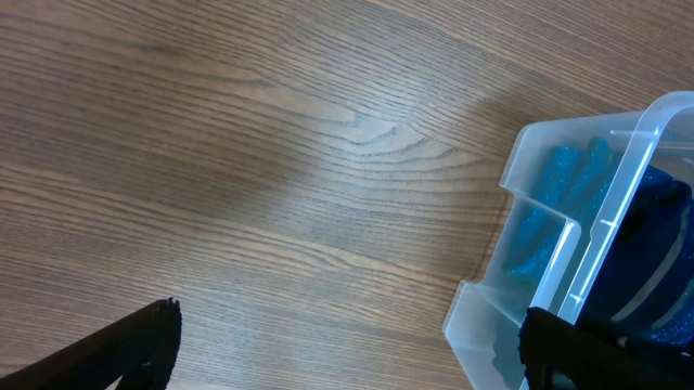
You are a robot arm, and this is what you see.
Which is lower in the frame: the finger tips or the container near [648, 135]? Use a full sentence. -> The finger tips are lower in the frame.
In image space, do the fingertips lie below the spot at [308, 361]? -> No.
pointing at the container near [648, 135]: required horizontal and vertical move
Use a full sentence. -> You point straight at the container after moving 0.174 m right and 0.015 m up.
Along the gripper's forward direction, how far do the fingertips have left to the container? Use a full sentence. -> The gripper's remaining advance to be level with the container is 0.126 m.
